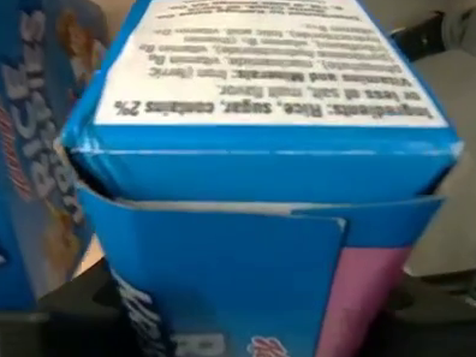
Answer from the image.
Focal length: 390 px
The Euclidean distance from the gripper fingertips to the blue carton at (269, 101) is 0.063 m.
